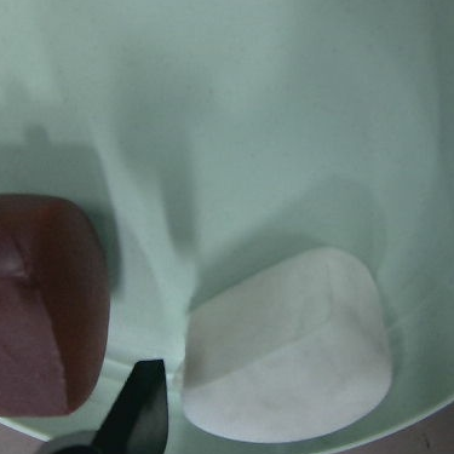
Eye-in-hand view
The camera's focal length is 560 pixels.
<question>What lateral and vertical jog brings the TCP onto the line toward the white bun at column 289, row 348?</question>
<answer>1.1 centimetres to the left, 1.5 centimetres up</answer>
<question>gap between jaw tips and the brown bun at column 10, row 305?</question>
<answer>roughly 8.6 centimetres</answer>
